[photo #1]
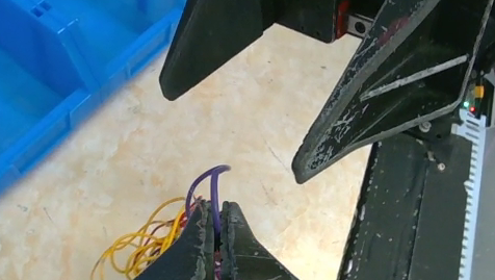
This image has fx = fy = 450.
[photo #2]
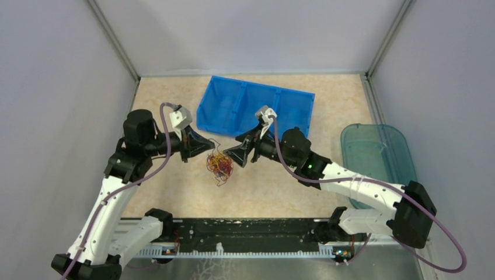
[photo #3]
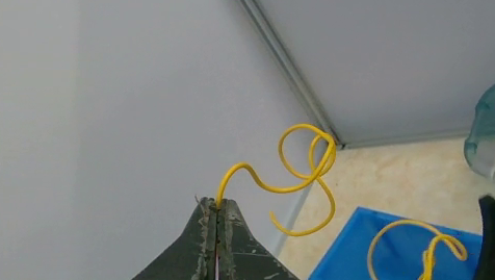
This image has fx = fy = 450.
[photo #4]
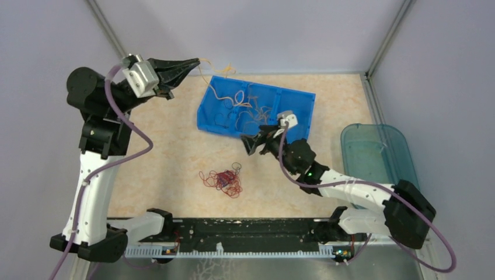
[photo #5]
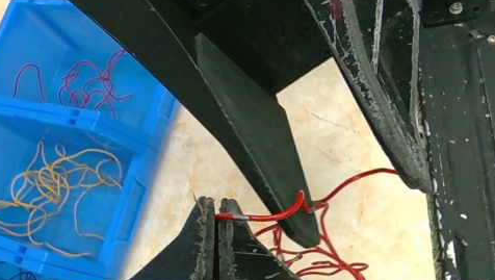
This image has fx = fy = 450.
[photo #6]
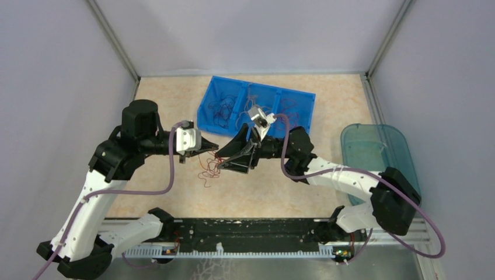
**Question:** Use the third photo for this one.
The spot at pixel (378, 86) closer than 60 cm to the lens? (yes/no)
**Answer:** no

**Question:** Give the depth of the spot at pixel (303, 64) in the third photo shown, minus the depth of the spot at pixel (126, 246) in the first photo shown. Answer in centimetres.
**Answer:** 61.8 cm

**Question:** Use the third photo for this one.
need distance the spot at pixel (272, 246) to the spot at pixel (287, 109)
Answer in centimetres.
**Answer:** 31.4 cm

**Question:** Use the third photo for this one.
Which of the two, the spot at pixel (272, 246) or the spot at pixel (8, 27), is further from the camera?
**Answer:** the spot at pixel (272, 246)

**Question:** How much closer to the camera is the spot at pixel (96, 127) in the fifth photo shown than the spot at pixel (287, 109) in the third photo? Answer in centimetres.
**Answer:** 58.8 cm

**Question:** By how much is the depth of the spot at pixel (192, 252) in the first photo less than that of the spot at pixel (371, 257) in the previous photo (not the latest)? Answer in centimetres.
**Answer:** 36.2 cm

